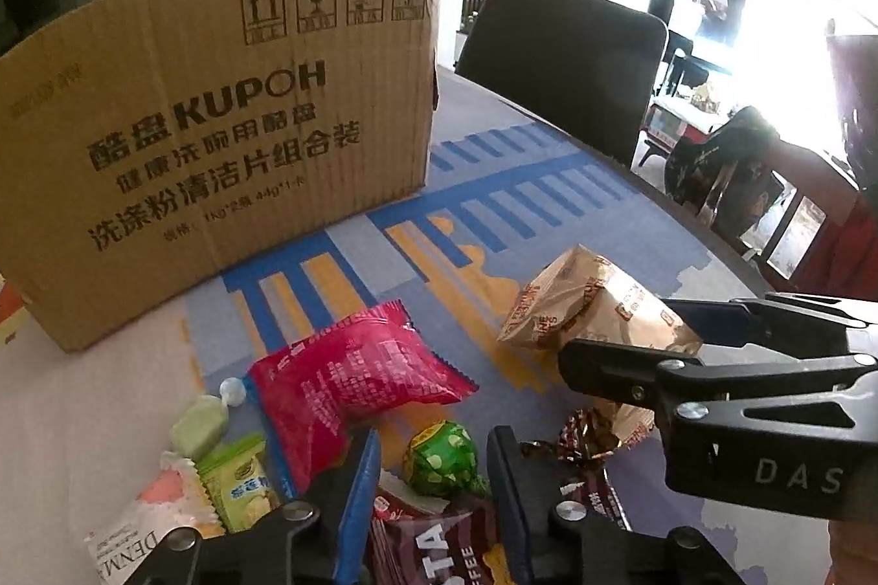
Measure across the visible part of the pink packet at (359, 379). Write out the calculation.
True span ≈ 6.3 cm
Opposite edges: (274, 429), (424, 343)
Span in pixels = √((424 − 274)² + (429 − 343)²) = 173 px
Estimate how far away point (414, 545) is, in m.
0.091
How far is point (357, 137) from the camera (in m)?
0.172
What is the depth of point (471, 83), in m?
0.358
